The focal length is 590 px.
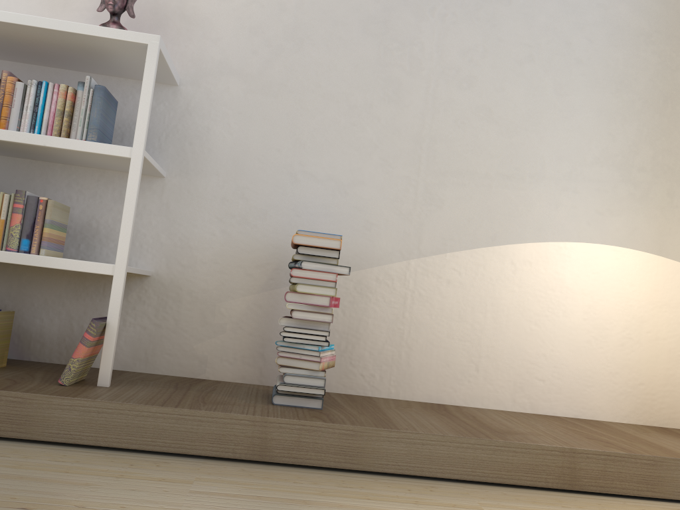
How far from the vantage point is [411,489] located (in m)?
1.96

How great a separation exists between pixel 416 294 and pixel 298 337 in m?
0.75

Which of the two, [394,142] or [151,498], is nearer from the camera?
[151,498]

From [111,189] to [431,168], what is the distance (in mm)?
1526

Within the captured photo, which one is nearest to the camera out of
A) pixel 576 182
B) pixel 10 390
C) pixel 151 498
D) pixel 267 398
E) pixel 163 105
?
pixel 151 498

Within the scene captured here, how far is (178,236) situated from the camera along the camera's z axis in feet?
9.03

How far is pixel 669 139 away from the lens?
303cm

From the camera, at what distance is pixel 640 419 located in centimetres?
292

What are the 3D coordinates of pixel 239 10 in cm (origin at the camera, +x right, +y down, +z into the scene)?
(-49, -118, 286)

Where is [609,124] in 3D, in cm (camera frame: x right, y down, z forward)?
(138, -67, 301)

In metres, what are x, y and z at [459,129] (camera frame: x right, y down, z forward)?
(0.59, -0.62, 2.93)

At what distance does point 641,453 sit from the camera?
218 centimetres

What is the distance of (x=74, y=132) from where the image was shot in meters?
2.37

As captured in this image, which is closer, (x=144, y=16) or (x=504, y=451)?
(x=504, y=451)

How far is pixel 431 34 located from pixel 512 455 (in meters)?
2.01

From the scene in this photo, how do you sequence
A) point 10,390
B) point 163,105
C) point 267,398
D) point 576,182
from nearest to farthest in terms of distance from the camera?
point 10,390, point 267,398, point 163,105, point 576,182

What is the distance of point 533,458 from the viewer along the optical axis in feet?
6.97

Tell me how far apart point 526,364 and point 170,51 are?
229 cm

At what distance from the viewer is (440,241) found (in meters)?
2.88

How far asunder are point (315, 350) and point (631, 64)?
87.3 inches

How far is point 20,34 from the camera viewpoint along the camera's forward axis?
2.40m

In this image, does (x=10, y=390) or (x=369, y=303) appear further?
(x=369, y=303)

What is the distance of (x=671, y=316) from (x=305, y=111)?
210cm
